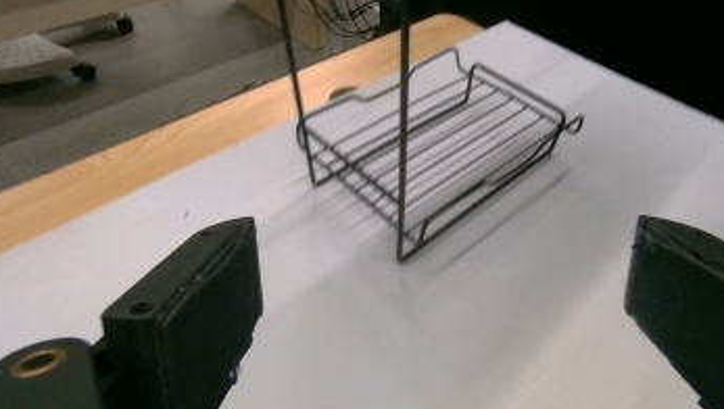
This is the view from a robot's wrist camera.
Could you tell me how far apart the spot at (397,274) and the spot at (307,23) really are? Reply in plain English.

Measured point to point, the spot at (397,274) and the spot at (307,23) are 160.1cm apart.

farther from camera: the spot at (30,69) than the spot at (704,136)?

yes

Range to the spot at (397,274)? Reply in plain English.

From the viewpoint of this photo, the spot at (397,274) is 32.7cm away.

